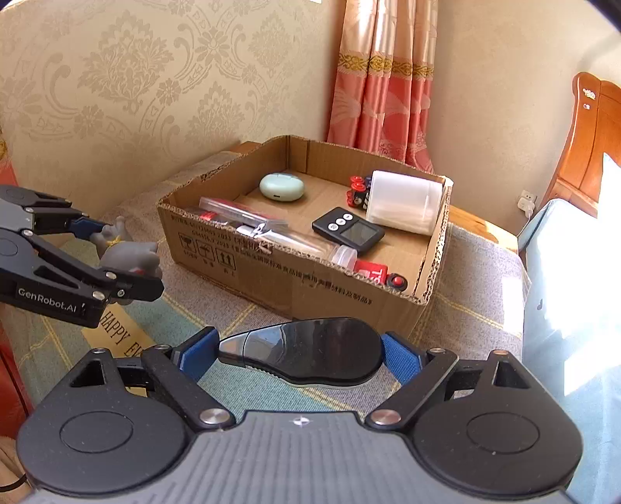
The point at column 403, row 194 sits 30.8 cm from the camera.
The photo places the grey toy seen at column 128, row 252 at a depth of 17.3 cm.
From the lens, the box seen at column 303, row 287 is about 22.0 cm away.
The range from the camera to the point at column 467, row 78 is 93.0 cm.
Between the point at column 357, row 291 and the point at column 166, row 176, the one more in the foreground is the point at column 357, row 291.
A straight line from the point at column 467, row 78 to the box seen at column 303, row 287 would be 134.4 cm long.
